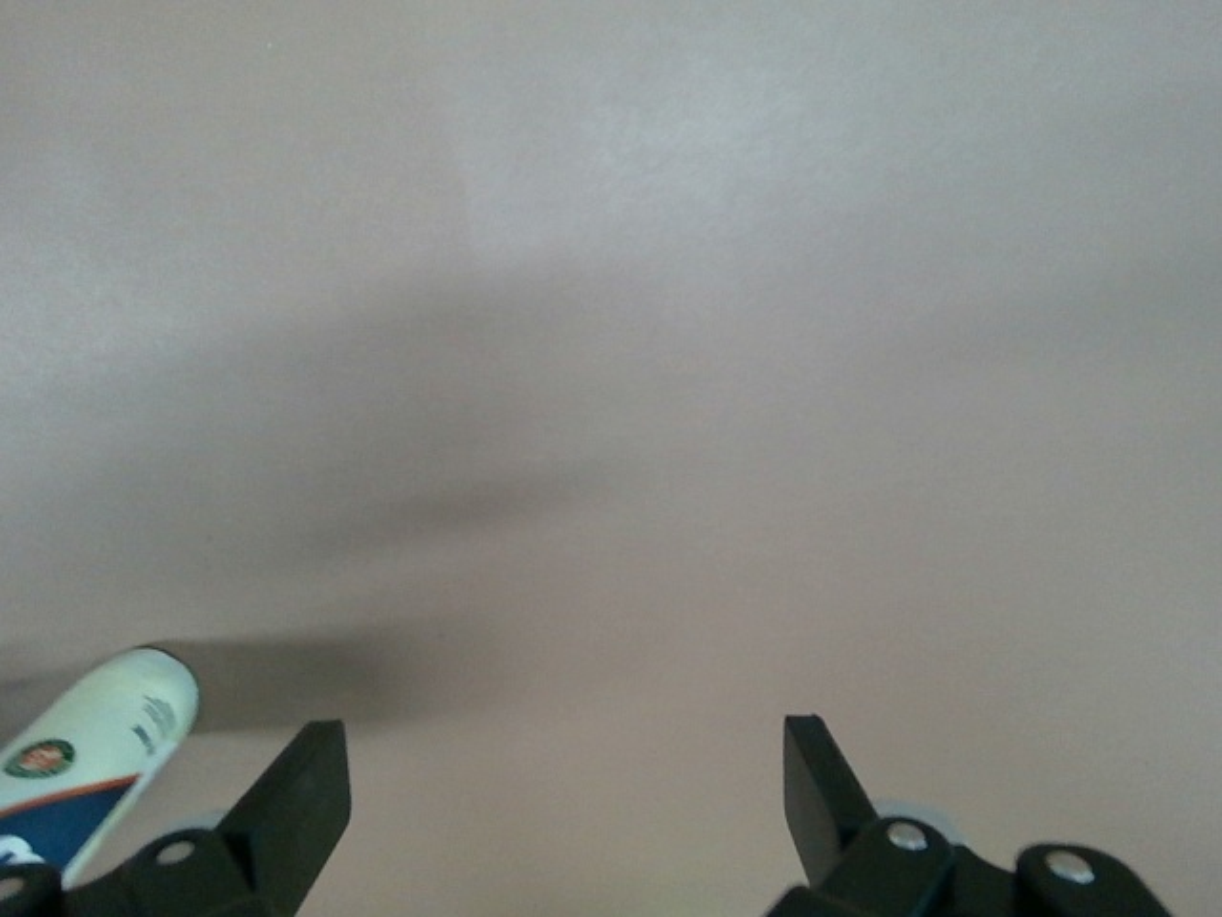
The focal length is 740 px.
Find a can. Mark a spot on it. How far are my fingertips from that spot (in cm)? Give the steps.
Where the fingertips would meet: at (566, 730), depth ≈ 16.4 cm
Can: at (84, 755), depth ≈ 40.5 cm
Forward = object depth - fingertip depth = 40.5 - 16.4 = 24.1 cm
Right of the fingertips ≈ -28.3 cm
Down from the fingertips ≈ 10.3 cm
Distance = √(forward² + right² + down²) = √(24.1² + (-28.3)² + 10.3²) = 38.6 cm
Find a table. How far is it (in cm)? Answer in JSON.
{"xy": [766, 384], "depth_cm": 47.0}
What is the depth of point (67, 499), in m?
0.464
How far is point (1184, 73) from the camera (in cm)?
42.8
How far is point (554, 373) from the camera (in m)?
0.460
